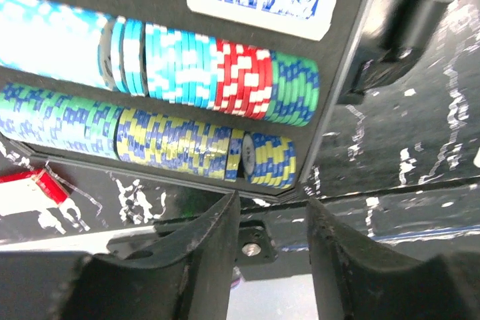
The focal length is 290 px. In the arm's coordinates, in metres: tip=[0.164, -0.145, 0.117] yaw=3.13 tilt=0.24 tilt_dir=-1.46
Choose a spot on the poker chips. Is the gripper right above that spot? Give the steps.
Poker chips: at (197, 73)
Going straight down, the gripper lands at: (273, 154)
Offset right in the image ≈ -0.038 m
Offset up in the image ≈ 0.053 m
Image right, in the arm's axes = (cos(yaw), sin(yaw)) = (cos(3.13), sin(3.13)) = (-1.000, 0.012)
Image up, in the arm's axes = (-sin(yaw), cos(yaw)) = (-0.012, -1.000)
Move = offset right * image right + offset up * image up = -0.038 * (-1.000, 0.012) + 0.053 * (-0.012, -1.000) = (0.037, -0.053) m
Goal = tip + move = (0.164, -0.145) + (0.037, -0.053) = (0.201, -0.198) m
Length of the move = sqrt(0.037^2 + (-0.053)^2) = 0.065 m
Lined up (within 0.02 m)? 0.065 >= 0.02, so no
